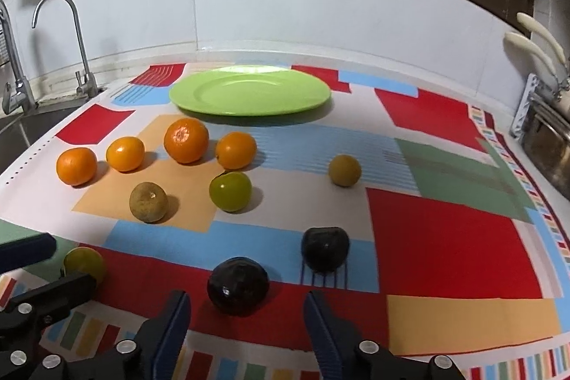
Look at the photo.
How far should the jaws open to grab the dark fruit at <239, 284>? In millimetres, please. Roughly is fine. Number only.
29

Which is closer to the camera if you compare the olive-yellow fruit at <345, 168> and the green plate?
olive-yellow fruit

depth of the dark fruit at <239, 284>
In millimetres, please. Roughly is fine. Number only.
121

